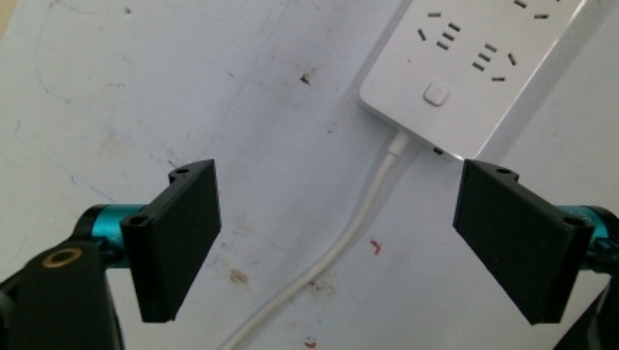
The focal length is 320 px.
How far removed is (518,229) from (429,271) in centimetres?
17.0

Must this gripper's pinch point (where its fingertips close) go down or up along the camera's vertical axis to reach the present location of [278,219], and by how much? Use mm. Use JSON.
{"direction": "down", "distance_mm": 27}

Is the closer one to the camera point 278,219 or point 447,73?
point 447,73

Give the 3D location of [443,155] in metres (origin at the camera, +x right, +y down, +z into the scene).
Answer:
(0.094, -0.014, 0.224)

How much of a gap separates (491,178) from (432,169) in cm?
14.2

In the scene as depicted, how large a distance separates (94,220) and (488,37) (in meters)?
0.218

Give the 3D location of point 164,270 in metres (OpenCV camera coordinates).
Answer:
(-0.034, 0.022, 0.073)

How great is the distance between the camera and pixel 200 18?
0.797 feet

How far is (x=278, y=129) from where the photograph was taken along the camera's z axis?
241 millimetres

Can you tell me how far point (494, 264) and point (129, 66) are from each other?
0.923 ft

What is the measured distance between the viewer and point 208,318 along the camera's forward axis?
26.2cm

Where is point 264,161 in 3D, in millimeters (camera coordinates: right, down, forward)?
(-35, -11, 245)

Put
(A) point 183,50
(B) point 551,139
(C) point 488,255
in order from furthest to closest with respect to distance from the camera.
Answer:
1. (A) point 183,50
2. (B) point 551,139
3. (C) point 488,255

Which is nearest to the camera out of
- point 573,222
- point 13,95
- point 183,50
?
point 573,222

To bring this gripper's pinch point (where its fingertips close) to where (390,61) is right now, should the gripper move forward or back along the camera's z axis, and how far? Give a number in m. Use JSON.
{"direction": "forward", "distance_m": 0.084}

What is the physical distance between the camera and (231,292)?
0.844ft

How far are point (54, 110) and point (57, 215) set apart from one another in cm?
9.1

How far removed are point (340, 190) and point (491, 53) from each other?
0.130m

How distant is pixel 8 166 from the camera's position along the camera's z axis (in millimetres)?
278

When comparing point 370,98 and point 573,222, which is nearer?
point 573,222

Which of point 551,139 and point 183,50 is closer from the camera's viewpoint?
point 551,139

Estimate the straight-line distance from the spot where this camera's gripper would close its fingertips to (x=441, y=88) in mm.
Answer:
124

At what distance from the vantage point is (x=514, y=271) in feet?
0.265

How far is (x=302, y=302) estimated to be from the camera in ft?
0.818

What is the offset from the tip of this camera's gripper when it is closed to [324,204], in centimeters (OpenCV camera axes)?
(0.2, 1.5, 12.7)

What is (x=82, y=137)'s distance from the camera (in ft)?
0.869

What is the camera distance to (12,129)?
27.4 cm
